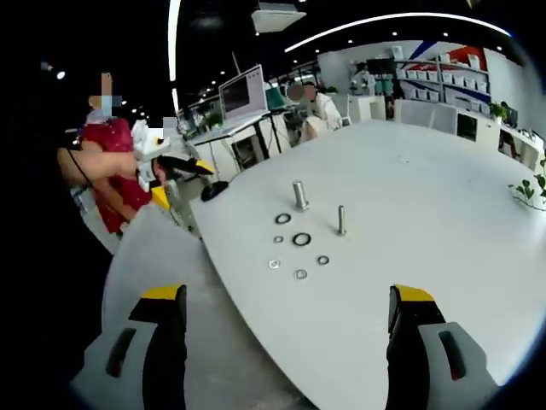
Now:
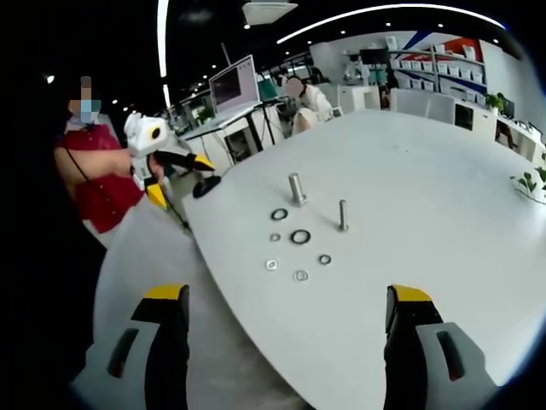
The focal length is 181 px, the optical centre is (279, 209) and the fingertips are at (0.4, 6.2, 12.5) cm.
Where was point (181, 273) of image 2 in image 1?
[188, 273]
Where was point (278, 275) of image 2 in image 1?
[280, 274]
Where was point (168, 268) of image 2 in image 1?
[175, 267]
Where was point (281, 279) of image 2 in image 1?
[283, 278]
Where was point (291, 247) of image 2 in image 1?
[292, 248]
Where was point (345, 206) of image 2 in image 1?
[343, 211]
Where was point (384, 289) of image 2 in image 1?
[386, 289]
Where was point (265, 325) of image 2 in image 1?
[269, 323]
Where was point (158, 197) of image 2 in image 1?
[162, 199]
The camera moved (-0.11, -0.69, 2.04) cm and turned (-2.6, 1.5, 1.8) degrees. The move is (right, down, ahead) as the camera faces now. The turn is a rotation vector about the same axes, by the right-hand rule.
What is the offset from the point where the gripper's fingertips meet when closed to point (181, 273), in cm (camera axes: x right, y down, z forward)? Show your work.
Same point in image 1: (188, 273)
Lens distortion: too large to triangulate
Estimated depth ≈ 28.7 cm
Right of the camera ≈ -18.2 cm
Down from the camera ≈ 12.0 cm
Offset = (right, down, depth) − fingertips = (-18.2, 12.0, 28.7) − (0.4, 6.2, 12.5) = (-18.6, 5.8, 16.2) cm
Would closing now pinch that exact spot? no
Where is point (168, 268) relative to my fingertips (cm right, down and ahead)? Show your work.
Same point in image 1: (175, 267)
Lens distortion: too large to triangulate
Estimated depth ≈ 27.3 cm
Right of the camera ≈ -20.2 cm
Down from the camera ≈ 10.8 cm
Offset = (right, down, depth) − fingertips = (-20.2, 10.8, 27.3) − (0.4, 6.2, 12.5) = (-20.6, 4.6, 14.8) cm
Would closing now pinch that exact spot? no
